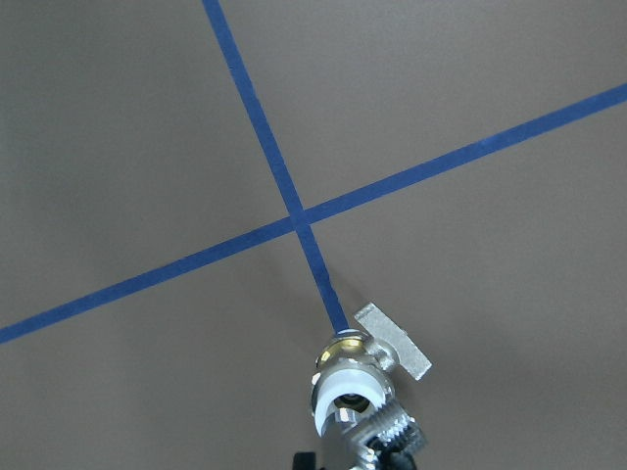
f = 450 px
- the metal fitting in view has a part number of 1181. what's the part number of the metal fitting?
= it's 1181
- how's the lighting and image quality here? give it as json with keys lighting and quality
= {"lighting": "fairly dim and soft, with some glints on the metal", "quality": "a bit grainy, but the main things are clear enough"}
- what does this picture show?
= a shiny metal fitting with a white ring on a grey-brown surface marked with crossing blue lines.
- Measure the straight-line distance from point column 359, row 16 to the point seen at column 384, row 428. [cm] Digits only.
= 23.7
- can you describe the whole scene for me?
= it's a view of a plain greyish surface with two blue lines crossing on it. near the bottom there's a shiny metal fitting with a white ring and a flat silvery tab, sitting by the end of one of the lines. some dark and metallic bits poke in at the bottom edge.
